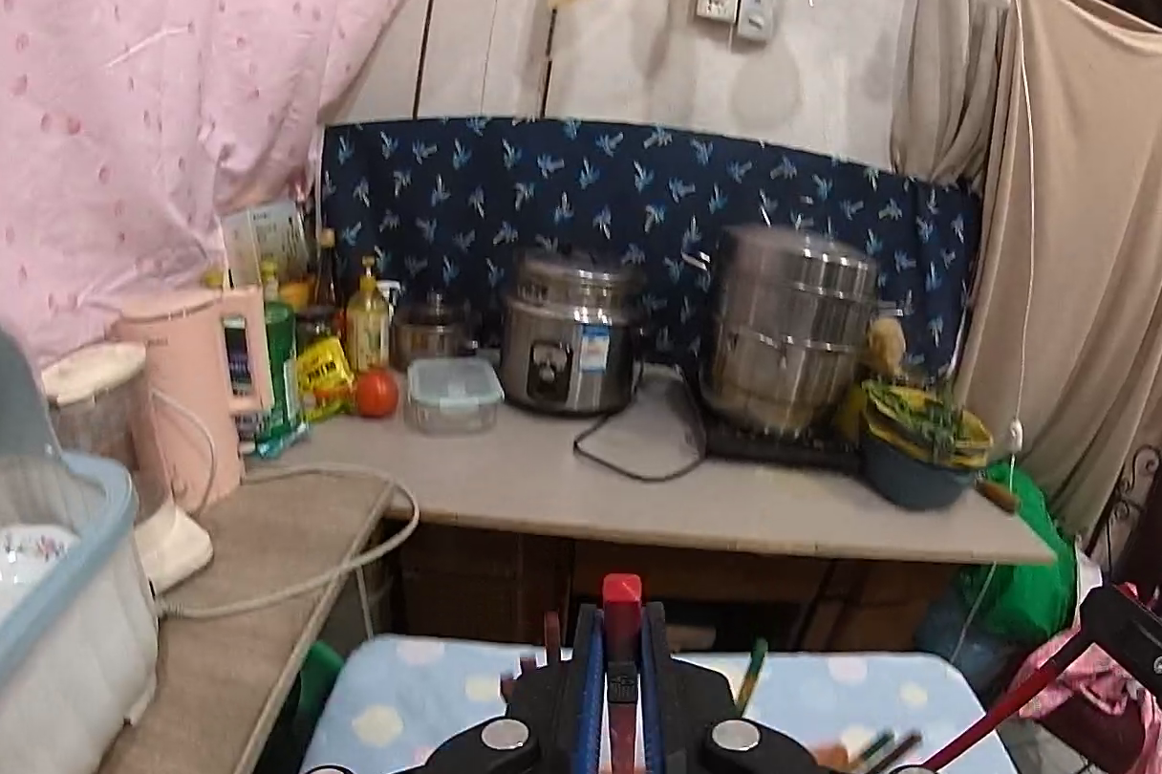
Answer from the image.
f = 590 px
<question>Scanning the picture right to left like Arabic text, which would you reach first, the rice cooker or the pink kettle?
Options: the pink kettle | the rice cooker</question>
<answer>the rice cooker</answer>
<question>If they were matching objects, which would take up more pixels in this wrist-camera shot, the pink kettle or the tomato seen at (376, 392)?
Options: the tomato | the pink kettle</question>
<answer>the pink kettle</answer>
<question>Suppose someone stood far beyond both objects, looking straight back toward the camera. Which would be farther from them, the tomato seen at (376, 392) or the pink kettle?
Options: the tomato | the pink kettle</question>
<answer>the pink kettle</answer>
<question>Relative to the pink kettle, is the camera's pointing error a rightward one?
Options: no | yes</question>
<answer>yes</answer>
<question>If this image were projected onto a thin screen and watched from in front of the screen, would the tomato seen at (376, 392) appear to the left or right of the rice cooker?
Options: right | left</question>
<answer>left</answer>
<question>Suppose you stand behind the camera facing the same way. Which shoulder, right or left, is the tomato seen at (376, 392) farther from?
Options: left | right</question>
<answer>right</answer>
